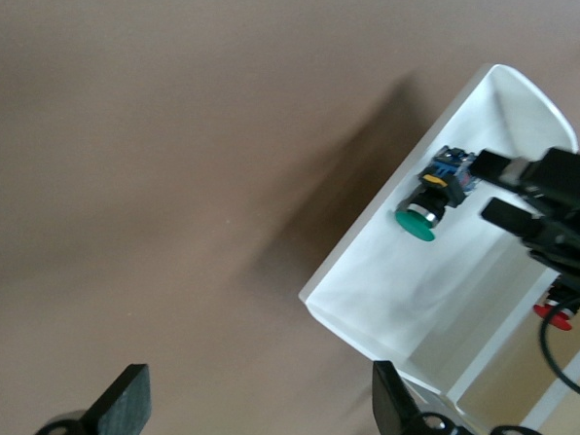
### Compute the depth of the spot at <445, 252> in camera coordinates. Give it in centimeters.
Its depth is about 41.6cm.

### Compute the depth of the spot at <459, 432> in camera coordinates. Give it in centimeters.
Its depth is about 10.0cm.

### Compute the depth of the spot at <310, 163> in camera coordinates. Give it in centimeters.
Its depth is about 36.0cm.

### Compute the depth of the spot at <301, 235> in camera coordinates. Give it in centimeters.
Its depth is about 39.5cm.

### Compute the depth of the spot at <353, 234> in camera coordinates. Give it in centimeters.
Its depth is about 32.8cm.

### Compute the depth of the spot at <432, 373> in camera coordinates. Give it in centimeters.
Its depth is about 42.7cm.

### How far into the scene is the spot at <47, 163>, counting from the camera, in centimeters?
24.6cm, roughly.

